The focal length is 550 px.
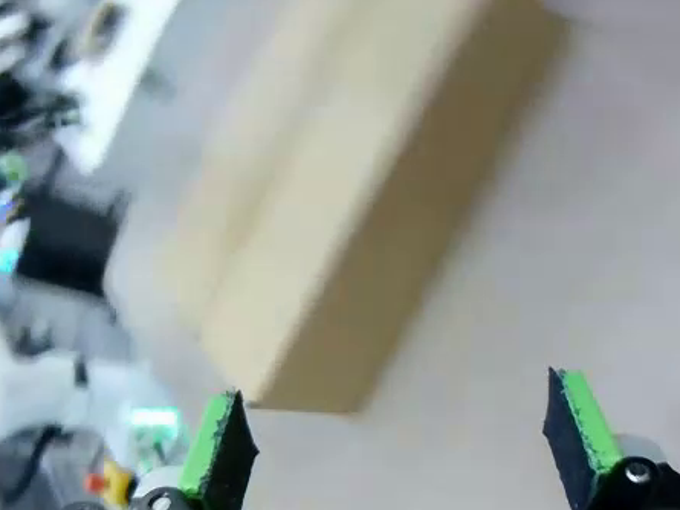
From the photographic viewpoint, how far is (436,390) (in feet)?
1.31

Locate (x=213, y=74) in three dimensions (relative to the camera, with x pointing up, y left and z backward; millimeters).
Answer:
(288, 204, -845)

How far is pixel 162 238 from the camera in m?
0.81

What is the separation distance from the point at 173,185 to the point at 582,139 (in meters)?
0.63

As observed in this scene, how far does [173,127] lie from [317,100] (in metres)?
0.54

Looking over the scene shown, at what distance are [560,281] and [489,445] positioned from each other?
0.12m

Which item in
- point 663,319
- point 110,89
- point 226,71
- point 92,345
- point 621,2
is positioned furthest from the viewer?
point 92,345

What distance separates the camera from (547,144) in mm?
382

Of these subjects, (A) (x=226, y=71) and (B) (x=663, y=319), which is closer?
(B) (x=663, y=319)

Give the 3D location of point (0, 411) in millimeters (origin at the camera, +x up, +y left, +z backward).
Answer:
(-217, 484, -668)

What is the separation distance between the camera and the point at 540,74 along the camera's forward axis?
1.298ft

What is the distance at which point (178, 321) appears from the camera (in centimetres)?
71.0

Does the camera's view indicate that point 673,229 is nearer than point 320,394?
Yes

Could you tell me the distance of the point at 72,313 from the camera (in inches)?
142.63

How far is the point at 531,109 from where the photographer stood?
0.40m

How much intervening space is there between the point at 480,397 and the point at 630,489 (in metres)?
0.29

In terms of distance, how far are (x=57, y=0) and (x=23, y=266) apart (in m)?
4.37

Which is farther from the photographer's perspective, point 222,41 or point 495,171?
point 222,41

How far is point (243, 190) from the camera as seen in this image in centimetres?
46.5

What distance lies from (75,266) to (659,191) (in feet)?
8.62

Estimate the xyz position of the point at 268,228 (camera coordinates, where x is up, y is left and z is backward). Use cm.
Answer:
(2.0, 5.5, -42.2)

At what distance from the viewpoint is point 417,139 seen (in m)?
0.36

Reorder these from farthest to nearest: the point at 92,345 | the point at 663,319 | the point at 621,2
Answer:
the point at 92,345, the point at 621,2, the point at 663,319
